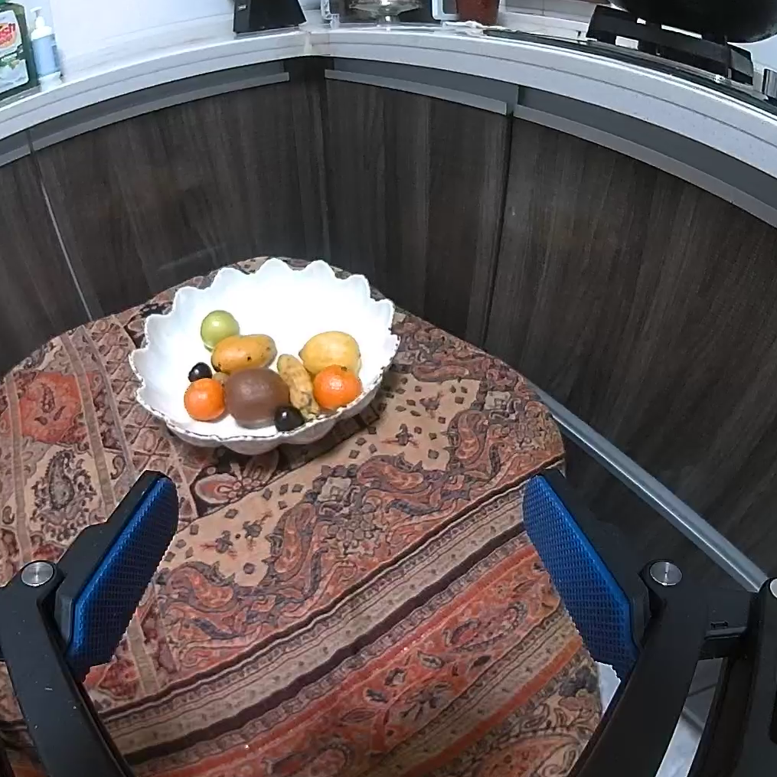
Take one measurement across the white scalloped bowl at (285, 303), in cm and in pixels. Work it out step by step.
True size ≈ 27.1 cm
Opposite edges: (138, 383), (391, 328)
Size in pixels = √((391 − 138)² + (383 − 328)²) = 259 px
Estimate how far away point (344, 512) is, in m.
0.392
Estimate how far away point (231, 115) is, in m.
0.631
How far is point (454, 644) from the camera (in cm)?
29.2
